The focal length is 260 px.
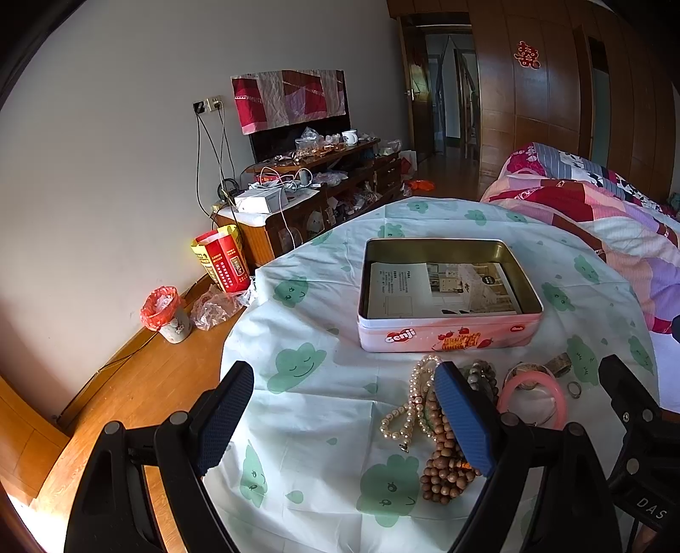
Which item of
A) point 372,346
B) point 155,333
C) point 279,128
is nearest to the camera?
point 372,346

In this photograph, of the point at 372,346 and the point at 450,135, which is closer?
the point at 372,346

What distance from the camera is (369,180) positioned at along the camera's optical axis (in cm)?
175.4

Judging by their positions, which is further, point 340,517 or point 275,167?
point 275,167

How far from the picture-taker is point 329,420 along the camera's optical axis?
20.2 centimetres

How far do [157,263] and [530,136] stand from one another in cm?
351.6

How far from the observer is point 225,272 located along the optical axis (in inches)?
49.86

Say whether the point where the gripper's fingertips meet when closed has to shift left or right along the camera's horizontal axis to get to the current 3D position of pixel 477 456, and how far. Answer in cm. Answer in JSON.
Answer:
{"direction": "right", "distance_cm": 4.2}

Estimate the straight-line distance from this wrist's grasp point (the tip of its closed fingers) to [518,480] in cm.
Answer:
10.0

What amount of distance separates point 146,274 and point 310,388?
4.493ft

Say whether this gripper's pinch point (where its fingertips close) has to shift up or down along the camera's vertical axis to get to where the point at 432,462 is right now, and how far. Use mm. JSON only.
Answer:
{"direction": "down", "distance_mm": 87}

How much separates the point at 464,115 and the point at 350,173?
3.70 meters

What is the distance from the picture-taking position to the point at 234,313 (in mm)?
1229

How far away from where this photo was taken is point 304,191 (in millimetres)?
1261

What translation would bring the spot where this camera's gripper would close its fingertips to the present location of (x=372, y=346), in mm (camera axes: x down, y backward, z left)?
(20, -131, -30)

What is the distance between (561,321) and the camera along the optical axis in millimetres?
245

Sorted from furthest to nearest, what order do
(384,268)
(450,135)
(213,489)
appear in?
(450,135) > (384,268) > (213,489)

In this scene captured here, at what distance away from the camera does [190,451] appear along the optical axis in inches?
2.28

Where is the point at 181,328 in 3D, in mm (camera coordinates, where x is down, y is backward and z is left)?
(175, -1122, 805)

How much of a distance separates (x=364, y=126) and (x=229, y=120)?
1351 millimetres

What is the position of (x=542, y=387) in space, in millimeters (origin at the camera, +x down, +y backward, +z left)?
(95, -193, -201)

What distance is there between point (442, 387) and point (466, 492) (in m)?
0.13

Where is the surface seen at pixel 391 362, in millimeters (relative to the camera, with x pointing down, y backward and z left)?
(69, -251, -48)

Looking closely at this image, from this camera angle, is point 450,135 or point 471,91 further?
point 450,135

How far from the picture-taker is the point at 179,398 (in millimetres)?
906

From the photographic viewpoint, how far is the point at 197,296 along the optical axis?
1.36 metres

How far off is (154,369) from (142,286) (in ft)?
1.49
